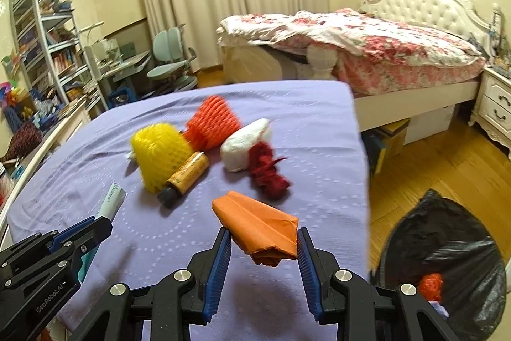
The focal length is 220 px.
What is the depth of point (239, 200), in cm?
12.8
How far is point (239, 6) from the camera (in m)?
2.128
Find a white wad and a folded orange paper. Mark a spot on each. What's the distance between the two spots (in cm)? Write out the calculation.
White wad: pixel (244, 149), depth ≈ 22.4 cm
Folded orange paper: pixel (260, 228), depth ≈ 11.2 cm
Gap in the image plane ≈ 5.9 cm
Depth gap = 22.4 - 11.2 = 11.2 cm
Straight-line distance = √(gap in the image plane² + depth gap²) = √(5.9² + 11.2²) = 12.7 cm
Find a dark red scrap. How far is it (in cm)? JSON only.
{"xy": [267, 174], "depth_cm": 20.4}
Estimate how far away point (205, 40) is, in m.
2.319
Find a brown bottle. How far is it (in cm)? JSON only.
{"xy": [183, 178], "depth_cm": 22.0}
